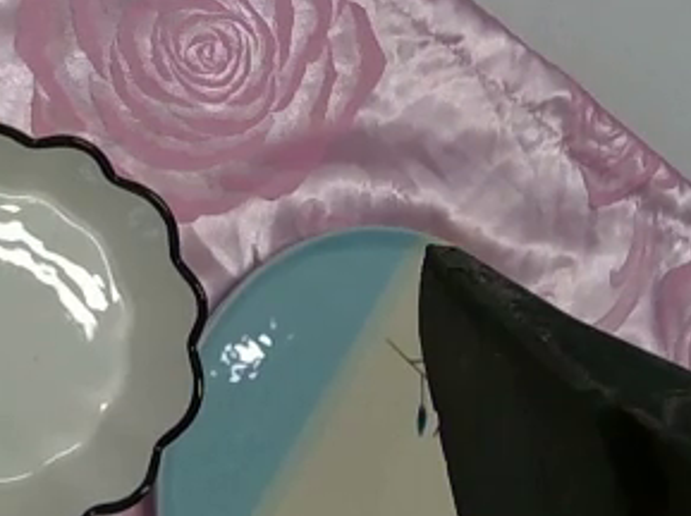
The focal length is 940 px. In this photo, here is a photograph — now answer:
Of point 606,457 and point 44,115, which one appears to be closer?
point 606,457

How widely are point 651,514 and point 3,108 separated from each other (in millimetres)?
305

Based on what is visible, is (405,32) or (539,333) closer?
(539,333)

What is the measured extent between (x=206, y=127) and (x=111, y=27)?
0.057 metres

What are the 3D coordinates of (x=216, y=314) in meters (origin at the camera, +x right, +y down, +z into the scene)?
(-0.052, 0.022, 0.374)

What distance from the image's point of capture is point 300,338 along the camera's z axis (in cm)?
39.8

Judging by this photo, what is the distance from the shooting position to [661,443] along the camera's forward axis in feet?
0.268

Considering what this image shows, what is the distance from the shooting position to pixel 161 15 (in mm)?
373

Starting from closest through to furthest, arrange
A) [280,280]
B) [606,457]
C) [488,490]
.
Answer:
[606,457] < [488,490] < [280,280]

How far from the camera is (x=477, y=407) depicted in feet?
0.421

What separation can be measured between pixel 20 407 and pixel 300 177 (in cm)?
15.1

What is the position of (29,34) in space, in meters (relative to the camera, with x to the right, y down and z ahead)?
(-0.121, -0.086, 0.344)

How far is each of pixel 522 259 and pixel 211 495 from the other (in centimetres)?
19.0

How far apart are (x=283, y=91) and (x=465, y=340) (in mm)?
287

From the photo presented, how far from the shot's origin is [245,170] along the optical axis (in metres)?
0.392

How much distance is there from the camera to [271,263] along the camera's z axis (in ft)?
1.266

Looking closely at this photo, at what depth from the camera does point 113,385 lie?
1.147 ft

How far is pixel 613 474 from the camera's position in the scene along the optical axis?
3.57 inches

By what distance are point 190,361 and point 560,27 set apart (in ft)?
0.929

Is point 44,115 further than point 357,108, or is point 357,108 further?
point 357,108

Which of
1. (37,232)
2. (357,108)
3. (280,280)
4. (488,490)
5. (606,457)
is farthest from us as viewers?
(357,108)

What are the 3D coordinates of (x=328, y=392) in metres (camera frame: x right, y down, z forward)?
(-0.008, 0.056, 0.405)

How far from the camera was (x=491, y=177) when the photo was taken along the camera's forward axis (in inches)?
18.07
